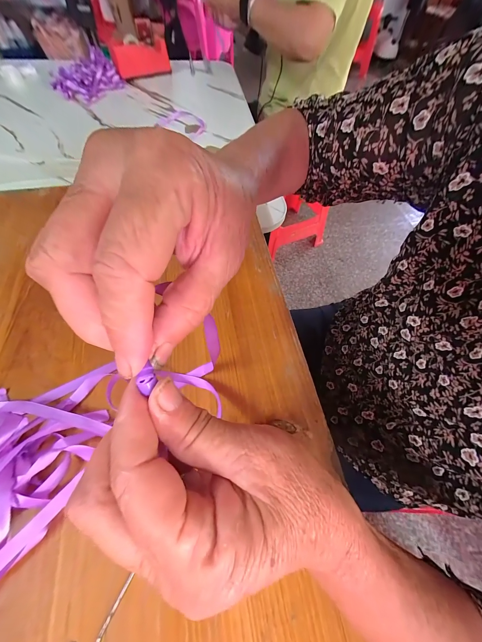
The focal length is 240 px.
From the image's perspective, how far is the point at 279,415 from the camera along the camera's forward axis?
23.0 centimetres

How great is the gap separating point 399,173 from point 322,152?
0.244ft

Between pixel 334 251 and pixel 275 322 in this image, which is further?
pixel 334 251

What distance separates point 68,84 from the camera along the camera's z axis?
0.640 meters

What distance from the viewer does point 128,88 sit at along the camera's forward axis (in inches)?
26.71

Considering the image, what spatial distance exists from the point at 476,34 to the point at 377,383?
0.302 metres

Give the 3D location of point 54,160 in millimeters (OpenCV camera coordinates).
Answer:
(-376, -325, 494)

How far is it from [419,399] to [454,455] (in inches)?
1.95

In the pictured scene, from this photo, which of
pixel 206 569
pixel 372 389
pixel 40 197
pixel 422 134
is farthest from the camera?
pixel 40 197

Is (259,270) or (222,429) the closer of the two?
(222,429)

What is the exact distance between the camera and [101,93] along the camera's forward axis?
65.2 centimetres

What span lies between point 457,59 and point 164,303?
0.250 m

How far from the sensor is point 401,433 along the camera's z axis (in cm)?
25.9

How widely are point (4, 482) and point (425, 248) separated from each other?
39.0 centimetres

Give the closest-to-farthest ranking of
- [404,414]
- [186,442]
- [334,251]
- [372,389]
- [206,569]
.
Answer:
[206,569], [186,442], [404,414], [372,389], [334,251]

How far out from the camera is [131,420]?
95 mm

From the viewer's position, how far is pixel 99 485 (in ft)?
0.288

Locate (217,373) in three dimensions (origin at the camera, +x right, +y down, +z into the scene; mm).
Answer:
(-24, 53, 244)

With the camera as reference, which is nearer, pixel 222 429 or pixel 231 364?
pixel 222 429

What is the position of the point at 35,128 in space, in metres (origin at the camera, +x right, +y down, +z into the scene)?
(-0.471, -0.442, 0.561)

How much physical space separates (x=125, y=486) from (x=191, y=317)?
2.57 inches

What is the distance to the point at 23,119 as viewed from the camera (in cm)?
57.8

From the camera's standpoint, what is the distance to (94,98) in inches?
24.86
